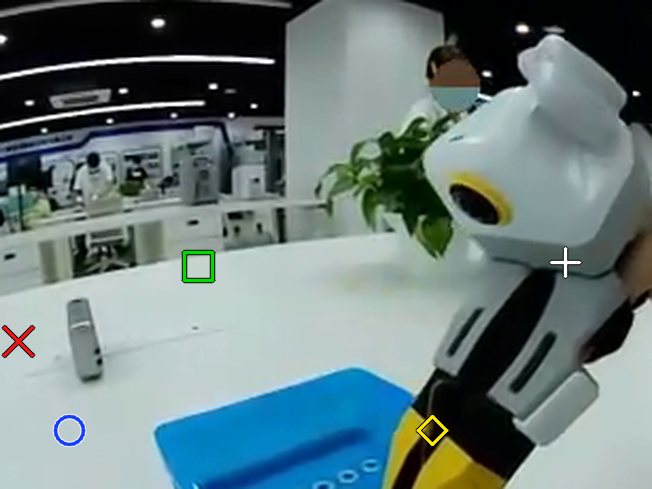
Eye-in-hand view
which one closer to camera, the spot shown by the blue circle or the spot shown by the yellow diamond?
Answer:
The spot shown by the yellow diamond
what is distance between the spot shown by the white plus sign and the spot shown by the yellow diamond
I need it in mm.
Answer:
86 mm
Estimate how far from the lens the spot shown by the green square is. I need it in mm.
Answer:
1018 mm
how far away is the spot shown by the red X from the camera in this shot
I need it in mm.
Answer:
567 mm
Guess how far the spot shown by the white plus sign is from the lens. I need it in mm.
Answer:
149 mm
